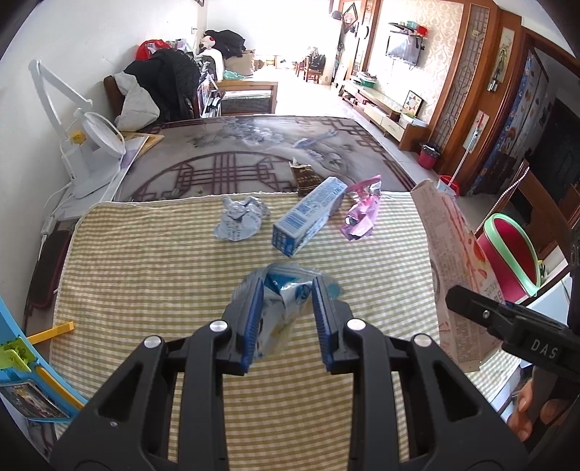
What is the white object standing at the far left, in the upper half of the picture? A white desk lamp
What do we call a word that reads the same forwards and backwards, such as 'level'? A word that reads the same in both directions is called a palindrome.
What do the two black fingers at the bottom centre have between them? They have a crumpled, shiny blue and white piece of packaging between them.
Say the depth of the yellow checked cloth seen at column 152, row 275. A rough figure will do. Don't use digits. twenty-six centimetres
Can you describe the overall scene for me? This is an indoor room in a home, with a checked cloth spread over a dark patterned surface and several pieces of litter lying on it. Black robotic grippers reach in from the bottom and the right. Clothes, furniture and a bright doorway can be seen in the background.
